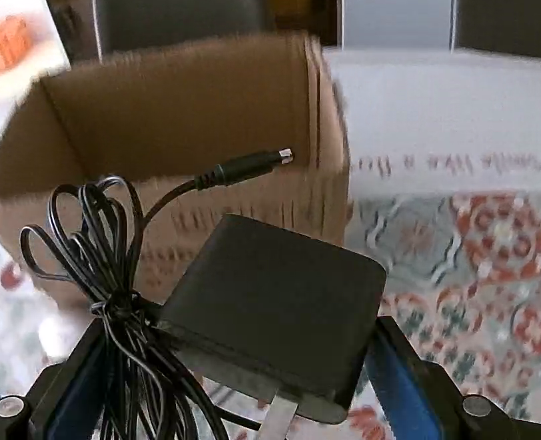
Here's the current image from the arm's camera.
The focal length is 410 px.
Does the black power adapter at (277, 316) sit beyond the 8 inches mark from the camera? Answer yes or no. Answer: no
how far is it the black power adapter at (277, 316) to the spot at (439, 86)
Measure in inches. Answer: 19.9 inches
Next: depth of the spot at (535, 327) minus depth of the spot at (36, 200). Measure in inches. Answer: 3.1 inches
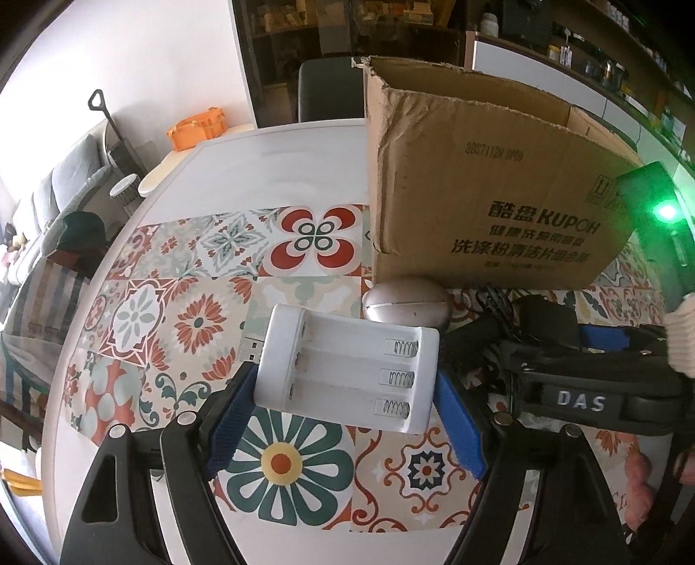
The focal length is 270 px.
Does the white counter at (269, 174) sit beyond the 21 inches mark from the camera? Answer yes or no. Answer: no
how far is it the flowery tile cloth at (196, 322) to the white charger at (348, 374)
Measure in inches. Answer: 6.5 inches
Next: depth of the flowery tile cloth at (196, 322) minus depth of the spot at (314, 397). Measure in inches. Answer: 4.0 inches
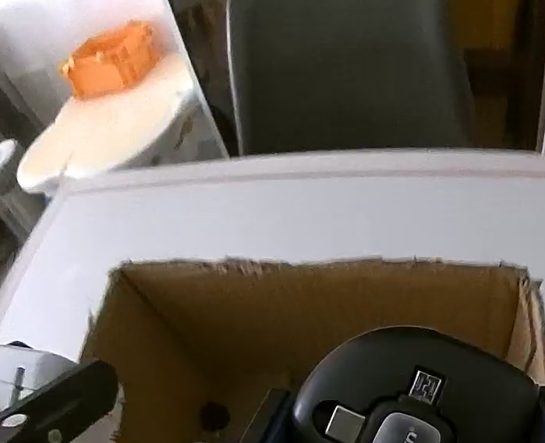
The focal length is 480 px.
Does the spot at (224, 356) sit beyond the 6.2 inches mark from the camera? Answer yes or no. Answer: yes
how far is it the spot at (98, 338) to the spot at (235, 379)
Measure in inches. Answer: 5.4 inches
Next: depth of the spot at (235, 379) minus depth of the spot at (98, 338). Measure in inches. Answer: 4.1 inches
